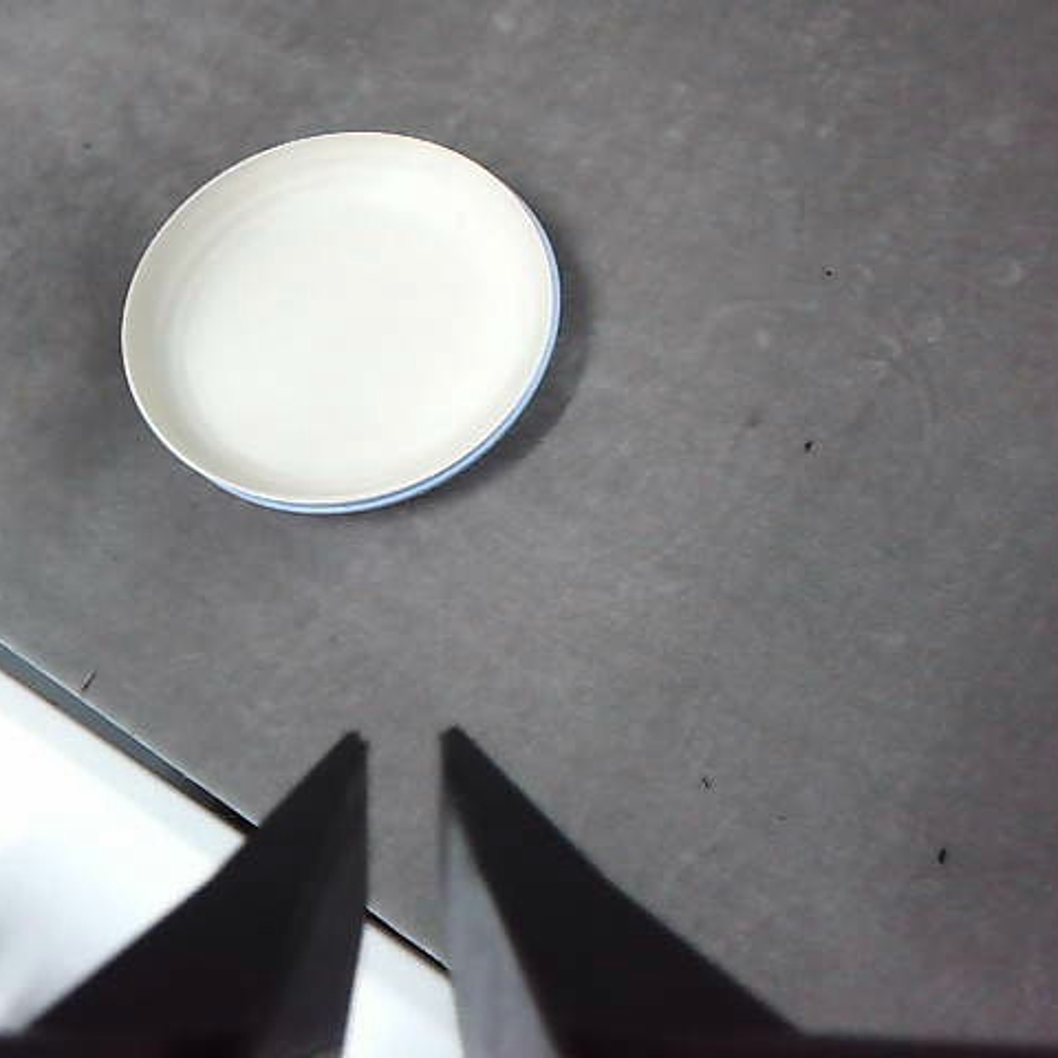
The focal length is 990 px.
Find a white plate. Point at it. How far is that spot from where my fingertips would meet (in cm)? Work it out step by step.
Where the fingertips would meet: pixel (406, 764), depth: about 12.3 cm
White plate: pixel (340, 320), depth: about 48.5 cm
Ahead = object depth - fingertip depth = 48.5 - 12.3 = 36.2 cm
Right of the fingertips: about -3.0 cm
Down from the fingertips: about -13.0 cm
Total distance = sqrt(ahead^2 + right^2 + down^2) = sqrt(36.2^2 + (-3.0)^2 + (-13.0)^2) = 38.6 cm
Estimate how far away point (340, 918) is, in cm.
9.8
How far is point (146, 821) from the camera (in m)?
0.418
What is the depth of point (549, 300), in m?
0.444
